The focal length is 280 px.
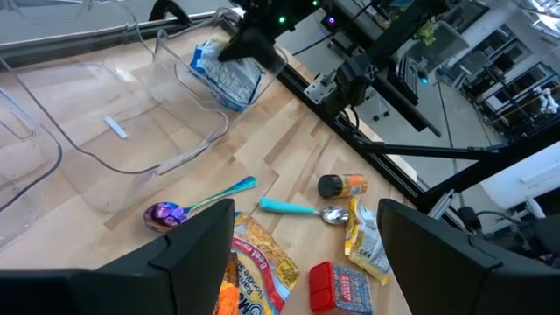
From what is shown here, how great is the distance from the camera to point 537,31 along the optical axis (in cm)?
399.6

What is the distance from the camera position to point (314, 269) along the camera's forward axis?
16.86 inches

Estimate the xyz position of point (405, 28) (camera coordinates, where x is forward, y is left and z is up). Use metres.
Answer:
(0.592, -0.259, 0.278)

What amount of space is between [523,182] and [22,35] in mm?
4639

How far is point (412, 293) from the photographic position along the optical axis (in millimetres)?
84

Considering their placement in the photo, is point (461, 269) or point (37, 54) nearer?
point (461, 269)

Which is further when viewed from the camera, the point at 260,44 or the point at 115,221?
the point at 260,44

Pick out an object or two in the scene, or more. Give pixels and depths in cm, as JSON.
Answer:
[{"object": "bag", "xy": [226, 78], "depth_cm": 54.0}]

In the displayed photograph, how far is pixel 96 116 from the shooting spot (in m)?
0.386

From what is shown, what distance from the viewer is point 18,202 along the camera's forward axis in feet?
0.926

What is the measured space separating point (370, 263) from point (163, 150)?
0.392 m

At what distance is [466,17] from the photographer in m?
4.230

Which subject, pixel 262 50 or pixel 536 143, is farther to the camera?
pixel 536 143

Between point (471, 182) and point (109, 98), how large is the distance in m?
0.776

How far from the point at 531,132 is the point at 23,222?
85.1 centimetres

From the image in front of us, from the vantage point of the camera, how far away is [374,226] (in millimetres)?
518

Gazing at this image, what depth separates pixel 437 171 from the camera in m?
3.178

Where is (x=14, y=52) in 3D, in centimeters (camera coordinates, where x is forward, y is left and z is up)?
(35.8, 34.1, 13.8)
